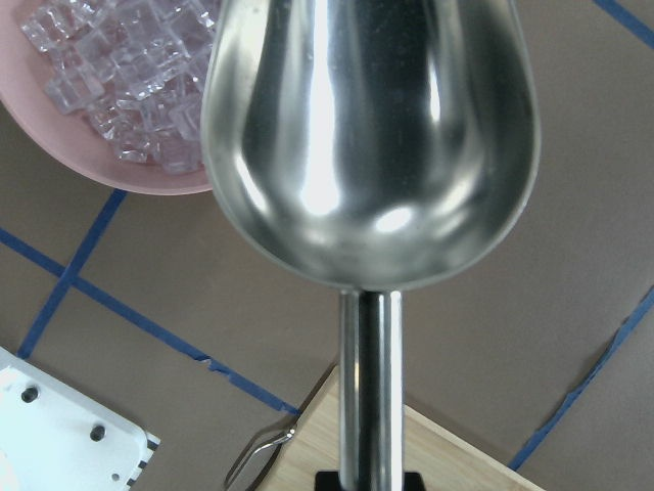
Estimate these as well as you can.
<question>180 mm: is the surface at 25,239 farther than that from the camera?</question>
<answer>Yes</answer>
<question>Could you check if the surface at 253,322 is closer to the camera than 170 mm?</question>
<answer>No</answer>
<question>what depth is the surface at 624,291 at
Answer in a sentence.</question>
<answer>I'd say 382 mm.</answer>
